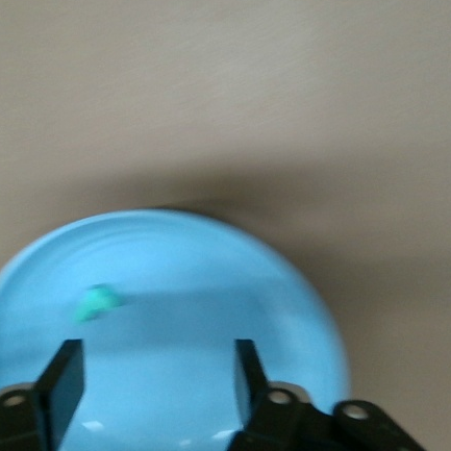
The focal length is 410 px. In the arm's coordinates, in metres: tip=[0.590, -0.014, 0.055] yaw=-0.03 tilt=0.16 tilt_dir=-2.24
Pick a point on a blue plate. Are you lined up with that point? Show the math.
Blue plate: pixel (195, 284)
Where the gripper would land: (174, 298)
Gap right in the image ≈ 0.011 m
Gap up in the image ≈ 0.008 m
Image right, in the arm's axes = (cos(yaw), sin(yaw)) = (cos(-0.03), sin(-0.03)) = (1.000, -0.030)
Image up, in the arm's axes = (-sin(yaw), cos(yaw)) = (0.030, 1.000)
Move = gap right × image right + gap up × image up = 0.011 × (1.000, -0.030) + 0.008 × (0.030, 1.000) = (0.011, 0.008) m
Goal = tip + move = (0.590, -0.014) + (0.011, 0.008) = (0.601, -0.006) m
Distance to move = √(0.011² + 0.008²) = 0.014 m
Lined up (within 0.02 m)? 0.014 < 0.02, so yes
